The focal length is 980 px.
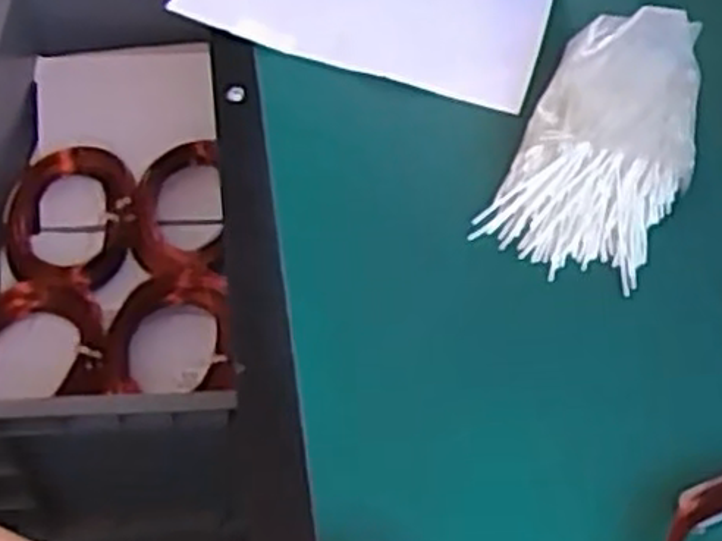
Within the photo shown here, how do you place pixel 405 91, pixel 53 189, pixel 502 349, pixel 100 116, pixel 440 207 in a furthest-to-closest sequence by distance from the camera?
pixel 100 116 > pixel 53 189 > pixel 405 91 > pixel 440 207 > pixel 502 349

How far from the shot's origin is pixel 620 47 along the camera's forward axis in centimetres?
63.2

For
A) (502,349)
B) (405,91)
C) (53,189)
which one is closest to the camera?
(502,349)

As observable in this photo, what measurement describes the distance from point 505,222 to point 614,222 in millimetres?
65

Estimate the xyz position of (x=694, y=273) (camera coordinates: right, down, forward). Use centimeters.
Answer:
(19.5, 0.2, 55.5)

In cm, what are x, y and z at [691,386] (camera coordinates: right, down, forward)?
(17.5, 6.2, 50.5)

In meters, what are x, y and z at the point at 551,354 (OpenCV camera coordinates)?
(0.102, 0.045, 0.518)

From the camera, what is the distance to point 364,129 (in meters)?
0.633

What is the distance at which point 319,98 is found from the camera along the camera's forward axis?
2.135 feet

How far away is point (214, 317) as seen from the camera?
0.974 m

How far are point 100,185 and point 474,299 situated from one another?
66.0 cm

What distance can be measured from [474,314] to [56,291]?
56.1 centimetres

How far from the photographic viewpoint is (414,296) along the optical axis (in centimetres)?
54.6

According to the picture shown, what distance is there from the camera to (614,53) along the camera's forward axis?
2.062 feet

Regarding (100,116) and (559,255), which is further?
(100,116)

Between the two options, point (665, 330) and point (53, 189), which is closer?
point (665, 330)

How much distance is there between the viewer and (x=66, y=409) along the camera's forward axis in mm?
788

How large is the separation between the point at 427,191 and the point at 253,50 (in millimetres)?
172

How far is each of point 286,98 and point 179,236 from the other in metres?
0.465

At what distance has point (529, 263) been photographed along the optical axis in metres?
0.560

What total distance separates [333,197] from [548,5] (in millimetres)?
260

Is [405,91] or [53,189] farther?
[53,189]

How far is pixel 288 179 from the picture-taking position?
609 mm
